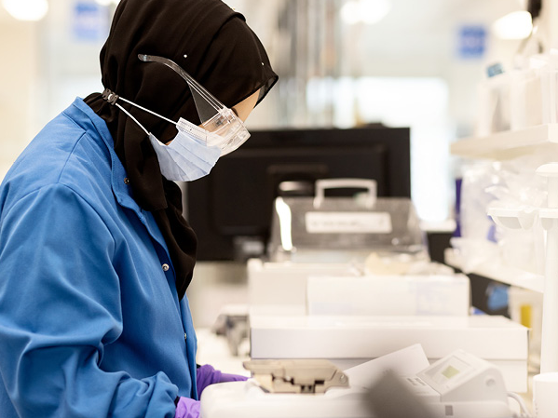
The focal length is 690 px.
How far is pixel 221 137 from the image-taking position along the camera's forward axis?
1.24 m

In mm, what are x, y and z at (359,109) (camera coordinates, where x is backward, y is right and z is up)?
(-4146, 481, 599)

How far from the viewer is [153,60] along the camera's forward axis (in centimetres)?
115

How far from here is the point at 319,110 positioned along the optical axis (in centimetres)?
448

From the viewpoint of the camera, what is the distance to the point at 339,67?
175 inches

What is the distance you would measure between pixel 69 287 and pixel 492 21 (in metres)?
8.54

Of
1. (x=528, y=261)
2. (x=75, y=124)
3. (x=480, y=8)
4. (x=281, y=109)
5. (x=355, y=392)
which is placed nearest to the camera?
(x=355, y=392)

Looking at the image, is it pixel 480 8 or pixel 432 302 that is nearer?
pixel 432 302

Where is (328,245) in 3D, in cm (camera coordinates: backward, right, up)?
(-192, 14, -10)

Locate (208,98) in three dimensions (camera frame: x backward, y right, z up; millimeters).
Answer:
(-1187, -122, 191)

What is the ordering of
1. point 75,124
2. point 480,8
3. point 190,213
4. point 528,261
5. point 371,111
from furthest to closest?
point 371,111
point 480,8
point 190,213
point 528,261
point 75,124

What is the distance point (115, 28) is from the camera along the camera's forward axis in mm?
1183

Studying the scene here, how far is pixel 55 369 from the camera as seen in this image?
0.91 metres

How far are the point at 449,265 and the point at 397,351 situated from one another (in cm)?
153

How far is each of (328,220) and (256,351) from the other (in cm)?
81

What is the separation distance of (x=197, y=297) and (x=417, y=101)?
334 inches

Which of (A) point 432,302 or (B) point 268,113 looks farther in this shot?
(B) point 268,113

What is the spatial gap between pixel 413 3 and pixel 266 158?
618 centimetres

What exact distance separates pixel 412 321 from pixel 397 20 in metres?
7.96

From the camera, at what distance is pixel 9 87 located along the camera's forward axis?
6491mm

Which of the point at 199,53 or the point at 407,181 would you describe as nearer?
the point at 199,53

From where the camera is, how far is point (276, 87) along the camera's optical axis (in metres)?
5.88

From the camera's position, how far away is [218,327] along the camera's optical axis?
6.81ft
